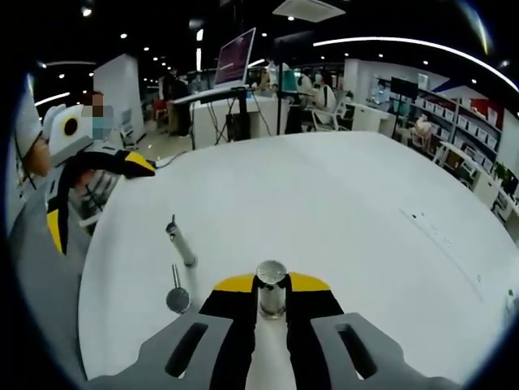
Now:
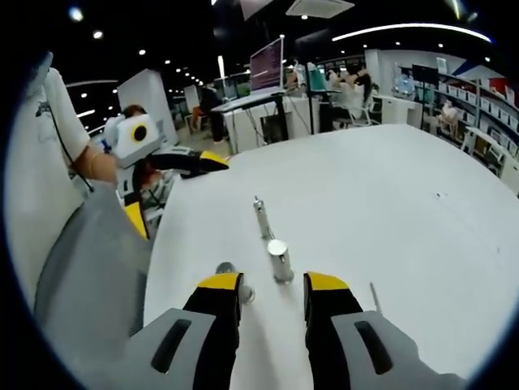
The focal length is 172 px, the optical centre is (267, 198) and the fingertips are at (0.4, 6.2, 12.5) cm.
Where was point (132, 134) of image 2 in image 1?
[63, 128]
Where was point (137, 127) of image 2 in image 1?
[68, 120]
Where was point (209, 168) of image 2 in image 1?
[134, 172]
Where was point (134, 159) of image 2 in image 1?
[64, 157]
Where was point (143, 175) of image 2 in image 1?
[75, 174]
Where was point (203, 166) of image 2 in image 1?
[129, 169]
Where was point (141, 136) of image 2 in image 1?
[71, 130]
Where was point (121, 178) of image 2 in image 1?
[50, 178]
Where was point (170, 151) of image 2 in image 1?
[100, 149]
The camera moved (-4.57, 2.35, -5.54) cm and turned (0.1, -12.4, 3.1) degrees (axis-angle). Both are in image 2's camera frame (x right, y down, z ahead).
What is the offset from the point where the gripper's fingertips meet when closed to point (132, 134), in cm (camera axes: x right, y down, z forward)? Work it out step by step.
In image 1: (63, 128)
Lens distortion: too large to triangulate
Depth by eye: about 17.6 cm
Right of the camera: about -19.3 cm
Down from the camera: about -9.1 cm
Offset = (right, down, depth) - fingertips = (-19.3, -9.1, 17.6) - (0.4, 6.2, 12.5) = (-19.7, -15.3, 5.1) cm
Is that point where the fingertips would close? no
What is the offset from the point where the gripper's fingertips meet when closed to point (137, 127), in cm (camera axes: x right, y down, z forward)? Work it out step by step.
In image 1: (68, 120)
Lens distortion: too large to triangulate
Depth by eye: about 18.0 cm
Right of the camera: about -18.9 cm
Down from the camera: about -10.2 cm
Offset = (right, down, depth) - fingertips = (-18.9, -10.2, 18.0) - (0.4, 6.2, 12.5) = (-19.3, -16.4, 5.5) cm
Is that point where the fingertips would close? no
